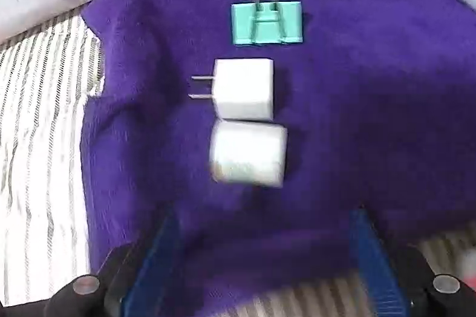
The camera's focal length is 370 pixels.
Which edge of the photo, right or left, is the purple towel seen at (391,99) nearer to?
Right.
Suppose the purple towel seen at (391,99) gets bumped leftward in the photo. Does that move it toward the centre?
Yes.
